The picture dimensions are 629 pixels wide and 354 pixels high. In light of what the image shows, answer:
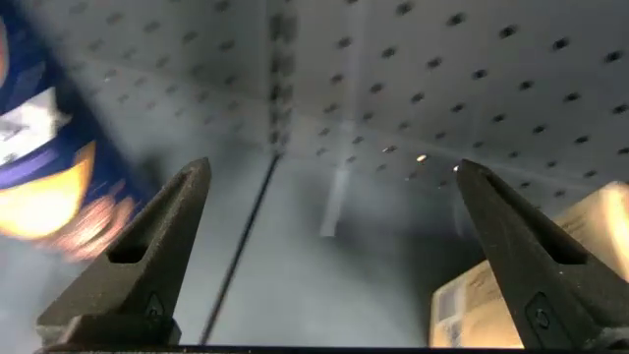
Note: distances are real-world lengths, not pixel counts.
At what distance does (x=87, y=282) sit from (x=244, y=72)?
172mm

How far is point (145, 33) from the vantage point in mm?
207

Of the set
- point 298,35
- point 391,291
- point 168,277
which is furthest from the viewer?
point 391,291

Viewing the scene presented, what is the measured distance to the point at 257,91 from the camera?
22.6 centimetres

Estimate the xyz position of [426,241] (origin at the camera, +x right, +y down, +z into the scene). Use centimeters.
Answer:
(8.9, 5.1, 25.1)

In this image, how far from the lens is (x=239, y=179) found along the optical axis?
0.885ft

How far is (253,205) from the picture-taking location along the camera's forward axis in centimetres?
26.0

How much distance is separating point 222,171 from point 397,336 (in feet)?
0.599

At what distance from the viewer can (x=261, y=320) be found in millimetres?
215

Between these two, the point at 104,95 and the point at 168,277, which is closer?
the point at 168,277

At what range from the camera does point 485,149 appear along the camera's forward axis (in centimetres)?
21.5

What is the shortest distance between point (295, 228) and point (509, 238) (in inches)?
7.01

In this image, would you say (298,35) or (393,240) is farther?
(393,240)

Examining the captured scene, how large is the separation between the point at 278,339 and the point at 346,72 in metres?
0.175

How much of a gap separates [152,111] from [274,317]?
196 mm

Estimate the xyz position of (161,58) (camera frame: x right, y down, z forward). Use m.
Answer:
(-0.105, -0.082, 0.221)

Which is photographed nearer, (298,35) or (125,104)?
(298,35)

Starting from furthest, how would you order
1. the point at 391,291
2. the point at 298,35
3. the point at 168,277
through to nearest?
the point at 391,291 > the point at 298,35 > the point at 168,277

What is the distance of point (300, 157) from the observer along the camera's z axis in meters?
0.274

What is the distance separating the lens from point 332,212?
10.24 inches

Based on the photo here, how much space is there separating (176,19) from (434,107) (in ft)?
0.545

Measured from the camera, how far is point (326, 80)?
0.203m

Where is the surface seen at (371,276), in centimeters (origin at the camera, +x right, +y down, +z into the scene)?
(4.3, 7.4, 23.6)
